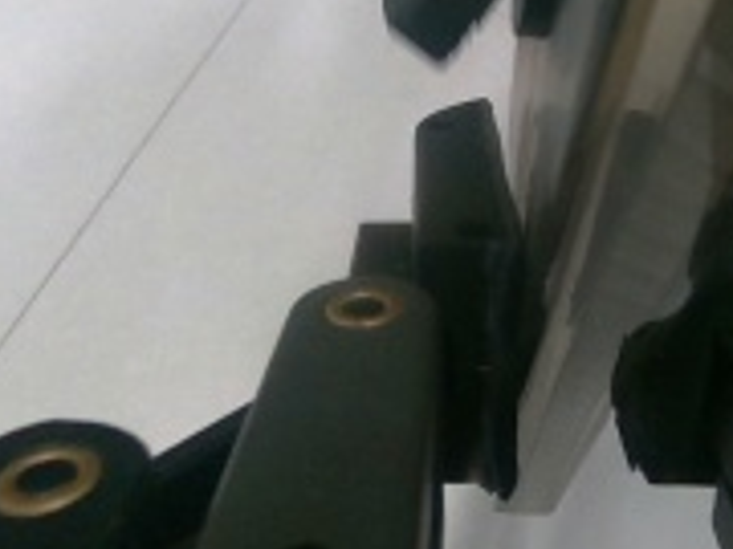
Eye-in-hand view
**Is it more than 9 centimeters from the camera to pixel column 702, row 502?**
yes

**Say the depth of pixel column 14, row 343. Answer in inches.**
The depth is 8.0 inches.

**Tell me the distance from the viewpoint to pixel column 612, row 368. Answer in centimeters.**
The camera is 8.8 centimeters from pixel column 612, row 368.

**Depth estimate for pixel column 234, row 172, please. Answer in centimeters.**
Pixel column 234, row 172 sits about 23.0 centimeters away.

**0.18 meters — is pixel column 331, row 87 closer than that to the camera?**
no

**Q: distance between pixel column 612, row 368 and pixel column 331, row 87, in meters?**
About 0.174 meters apart.

